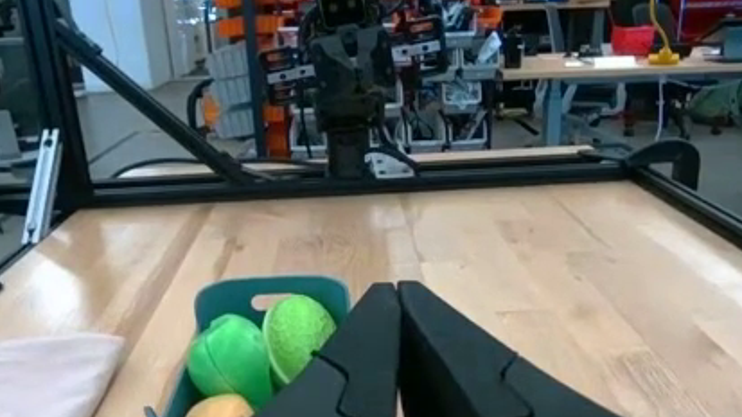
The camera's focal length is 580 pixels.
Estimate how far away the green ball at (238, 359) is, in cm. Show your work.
True size ≈ 4.6 cm
Opposite edges: (191, 348), (268, 367)
Apparent size = sqrt((268 - 191)^2 + (367 - 348)^2) = 79 px
Distance = focal length * true size / apparent size = 580 * 4.6 / 79 = 33.8 cm
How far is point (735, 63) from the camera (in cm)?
214.8
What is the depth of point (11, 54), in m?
2.83
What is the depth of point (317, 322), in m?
0.36
